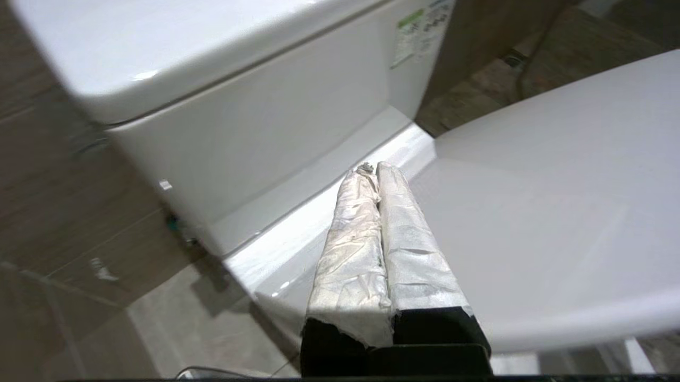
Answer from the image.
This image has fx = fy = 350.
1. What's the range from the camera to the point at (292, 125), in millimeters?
Somewhere near 401 mm.
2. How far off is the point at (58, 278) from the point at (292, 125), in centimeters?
They're about 59.0 cm apart.
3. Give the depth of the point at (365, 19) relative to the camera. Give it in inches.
I'd say 14.5 in.
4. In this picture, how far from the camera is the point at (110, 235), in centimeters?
67.0 cm, roughly.
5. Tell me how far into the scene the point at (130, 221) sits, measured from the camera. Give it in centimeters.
Roughly 67.9 cm from the viewpoint.
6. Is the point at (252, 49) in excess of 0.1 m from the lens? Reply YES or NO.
YES
